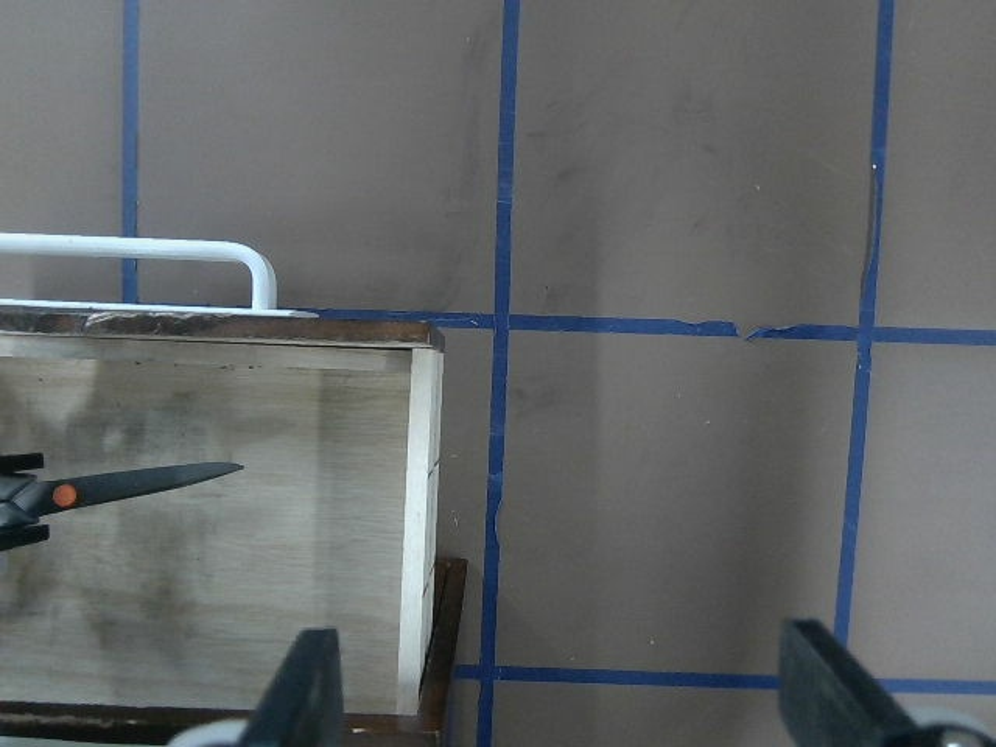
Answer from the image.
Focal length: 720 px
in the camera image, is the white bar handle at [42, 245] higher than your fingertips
yes
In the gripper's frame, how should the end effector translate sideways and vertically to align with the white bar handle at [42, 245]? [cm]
left 21.3 centimetres, up 10.0 centimetres
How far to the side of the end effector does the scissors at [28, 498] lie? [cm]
left 22.6 centimetres
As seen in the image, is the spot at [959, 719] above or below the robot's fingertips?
below
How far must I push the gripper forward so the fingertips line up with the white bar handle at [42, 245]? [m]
0.164 metres
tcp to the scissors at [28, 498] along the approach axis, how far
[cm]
16.4 centimetres
